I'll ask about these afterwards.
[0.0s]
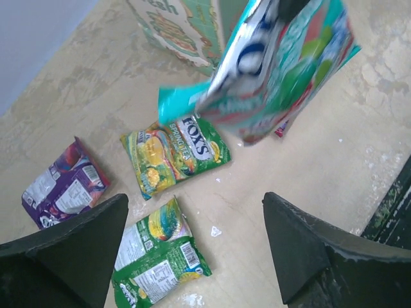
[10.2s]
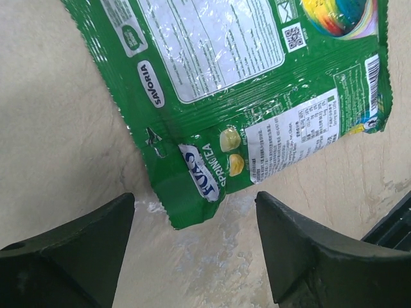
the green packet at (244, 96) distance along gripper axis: 2.1 cm
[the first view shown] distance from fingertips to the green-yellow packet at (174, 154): 27.4 cm
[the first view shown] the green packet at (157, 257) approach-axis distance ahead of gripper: 6.1 cm
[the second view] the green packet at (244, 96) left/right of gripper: right
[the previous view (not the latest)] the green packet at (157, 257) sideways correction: 6.9 cm to the left
